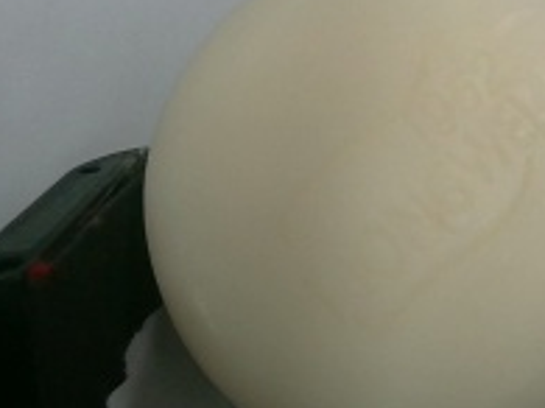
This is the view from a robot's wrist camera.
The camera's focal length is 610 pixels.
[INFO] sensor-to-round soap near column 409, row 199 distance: 7 cm
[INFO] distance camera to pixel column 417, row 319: 7 cm
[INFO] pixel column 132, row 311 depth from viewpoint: 8 cm
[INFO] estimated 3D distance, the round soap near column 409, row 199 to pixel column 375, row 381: 2 cm
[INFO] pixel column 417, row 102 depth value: 7 cm
